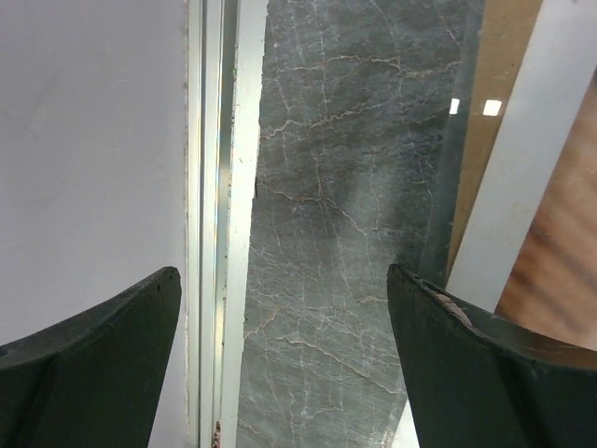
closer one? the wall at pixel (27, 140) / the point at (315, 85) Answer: The point at (315, 85) sits closer.
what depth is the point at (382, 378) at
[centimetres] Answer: Depth: 17.1 cm.
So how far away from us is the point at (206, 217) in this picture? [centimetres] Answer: The depth is 24.5 cm.
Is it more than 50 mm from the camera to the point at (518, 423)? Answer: yes
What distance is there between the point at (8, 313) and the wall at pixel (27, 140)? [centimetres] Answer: Somewhere around 8.1 cm.
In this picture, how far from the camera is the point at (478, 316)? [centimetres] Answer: The point at (478, 316) sits about 9.6 cm away.
